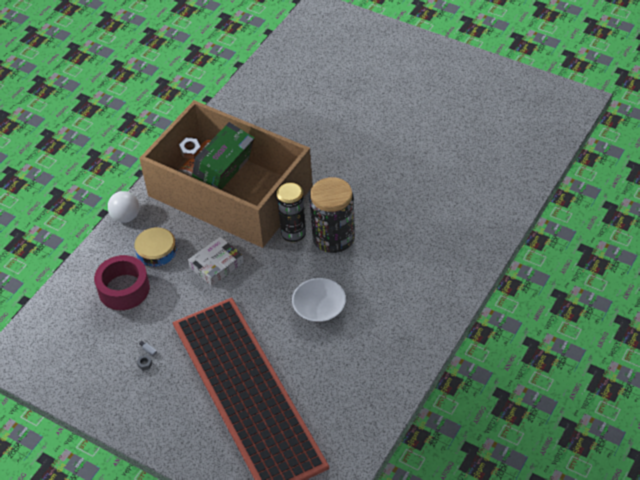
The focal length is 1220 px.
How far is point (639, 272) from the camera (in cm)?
333.9
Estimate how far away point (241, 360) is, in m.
2.349
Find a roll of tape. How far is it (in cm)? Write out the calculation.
Location: (115, 271)
Edges: (114, 256), (130, 308)
Span in pixels = √((130 − 114)² + (308 − 256)²) = 54 px
True span ≈ 11.5 cm
Distance = focal length × true span ÷ span in pixels = 1220 × 11.5 ÷ 54 = 259.8 cm
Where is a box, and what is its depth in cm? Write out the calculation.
Location: (216, 261)
Edges: (198, 274), (233, 248)
Span in pixels = √((233 − 198)² + (274 − 248)²) = 44 px
True span ≈ 9.3 cm
Distance = focal length × true span ÷ span in pixels = 1220 × 9.3 ÷ 44 = 257.9 cm
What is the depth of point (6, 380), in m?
2.360
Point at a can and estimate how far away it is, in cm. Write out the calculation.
Location: (155, 247)
Edges: (136, 251), (175, 243)
Span in pixels = √((175 − 136)² + (251 − 243)²) = 40 px
True span ≈ 8.2 cm
Distance = focal length × true span ÷ span in pixels = 1220 × 8.2 ÷ 40 = 250.1 cm
